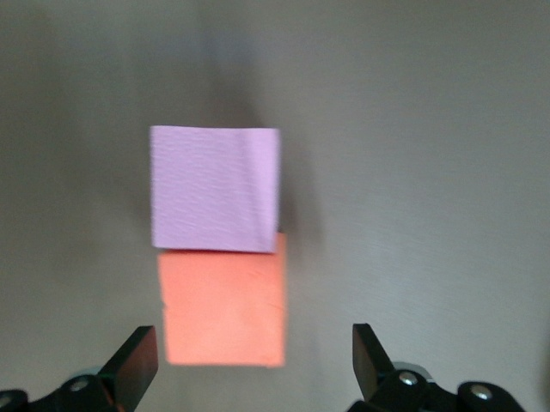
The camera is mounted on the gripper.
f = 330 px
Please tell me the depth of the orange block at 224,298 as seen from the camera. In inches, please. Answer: 6.7
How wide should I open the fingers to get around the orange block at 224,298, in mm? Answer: 63
